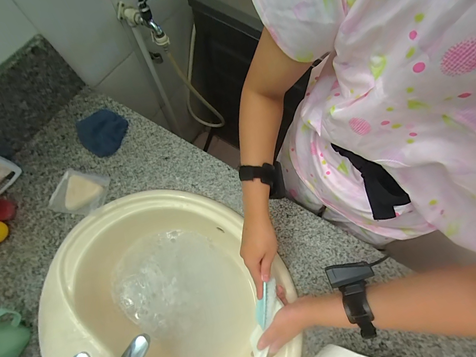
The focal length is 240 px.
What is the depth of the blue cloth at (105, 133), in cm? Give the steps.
Edge pixels: (82, 145), (127, 120)
Real size ≈ 12.8 cm
Size in the image = √((127 − 82)² + (145 − 120)²) = 51 px
Distance from the camera = focal length × real size ÷ size in the image = 240 × 12.8 ÷ 51 = 60.2 cm
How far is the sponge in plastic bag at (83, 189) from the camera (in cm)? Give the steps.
Edge pixels: (55, 188), (104, 199)
Real size ≈ 11.6 cm
Size in the image = √((104 − 55)² + (199 − 188)²) = 50 px
Distance from the camera = focal length × real size ÷ size in the image = 240 × 11.6 ÷ 50 = 55.7 cm
